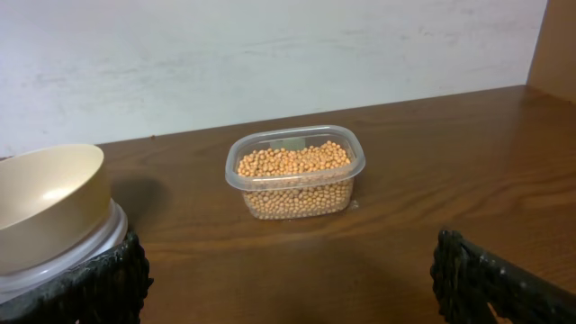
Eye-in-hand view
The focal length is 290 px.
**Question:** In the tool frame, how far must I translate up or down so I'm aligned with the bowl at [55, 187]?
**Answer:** Down 11.6 cm

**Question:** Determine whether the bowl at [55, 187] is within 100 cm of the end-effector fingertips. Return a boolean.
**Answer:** True

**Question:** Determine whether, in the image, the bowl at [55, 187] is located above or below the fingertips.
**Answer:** Above

